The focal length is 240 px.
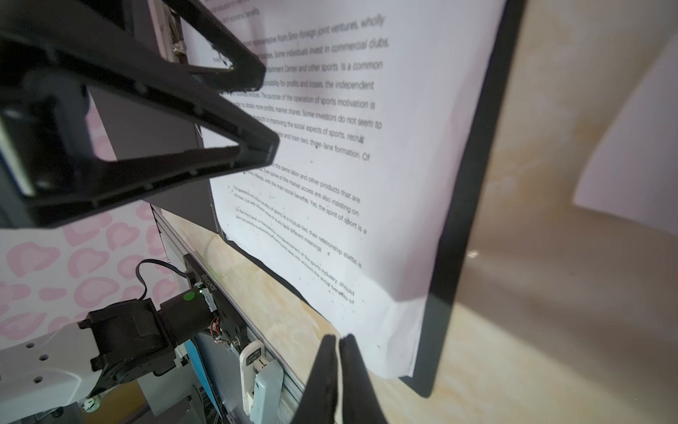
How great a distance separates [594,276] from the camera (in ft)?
0.223

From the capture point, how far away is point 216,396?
0.666 m

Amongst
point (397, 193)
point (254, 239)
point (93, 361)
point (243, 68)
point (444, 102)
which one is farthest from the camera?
point (93, 361)

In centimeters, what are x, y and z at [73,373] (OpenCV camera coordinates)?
(-26.1, 14.9, 23.4)

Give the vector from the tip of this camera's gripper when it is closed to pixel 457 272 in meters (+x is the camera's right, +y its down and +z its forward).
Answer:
(0.049, -0.028, 0.001)

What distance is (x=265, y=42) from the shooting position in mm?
129

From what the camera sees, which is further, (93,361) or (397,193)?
(93,361)

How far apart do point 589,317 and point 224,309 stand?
36.0cm

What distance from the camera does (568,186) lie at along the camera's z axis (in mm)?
66

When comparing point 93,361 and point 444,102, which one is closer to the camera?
point 444,102

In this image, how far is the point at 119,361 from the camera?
0.260m

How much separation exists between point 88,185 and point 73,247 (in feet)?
1.990

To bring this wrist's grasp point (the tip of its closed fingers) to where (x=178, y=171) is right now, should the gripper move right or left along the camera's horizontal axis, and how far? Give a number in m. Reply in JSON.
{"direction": "left", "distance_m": 0.058}

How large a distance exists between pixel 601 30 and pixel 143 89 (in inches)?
4.51

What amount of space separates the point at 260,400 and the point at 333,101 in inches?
11.60

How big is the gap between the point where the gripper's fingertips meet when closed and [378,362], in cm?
6.0

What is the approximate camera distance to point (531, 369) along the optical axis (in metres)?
0.088

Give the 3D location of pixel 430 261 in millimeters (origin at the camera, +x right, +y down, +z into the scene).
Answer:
(39, 19, 100)

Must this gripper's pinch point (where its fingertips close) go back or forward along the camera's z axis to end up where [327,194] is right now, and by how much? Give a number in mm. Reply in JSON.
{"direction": "forward", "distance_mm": 35}

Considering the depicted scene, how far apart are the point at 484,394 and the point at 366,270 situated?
7.0 centimetres

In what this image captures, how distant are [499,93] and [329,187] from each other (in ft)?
0.262

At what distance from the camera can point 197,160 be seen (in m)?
0.091

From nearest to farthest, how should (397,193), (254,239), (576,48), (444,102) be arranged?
(576,48) → (444,102) → (397,193) → (254,239)

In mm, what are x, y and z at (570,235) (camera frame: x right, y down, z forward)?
(68, 6, 69)

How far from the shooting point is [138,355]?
0.278 m

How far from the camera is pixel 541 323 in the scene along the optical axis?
0.081m
